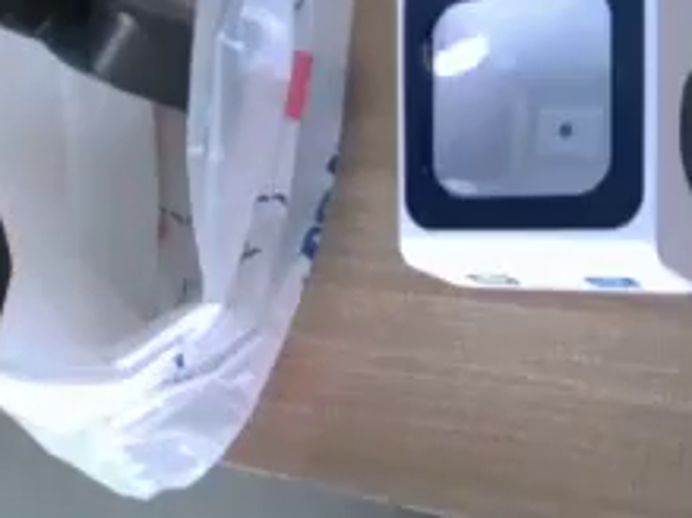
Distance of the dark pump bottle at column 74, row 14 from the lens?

40.2 cm

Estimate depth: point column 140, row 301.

47.2 cm

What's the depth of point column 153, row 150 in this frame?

48.3 cm

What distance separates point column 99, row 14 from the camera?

40.4 cm

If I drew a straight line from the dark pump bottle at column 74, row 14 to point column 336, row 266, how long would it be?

14.4 cm

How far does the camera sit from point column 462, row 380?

39.2 cm

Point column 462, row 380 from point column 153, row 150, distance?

18.9 cm

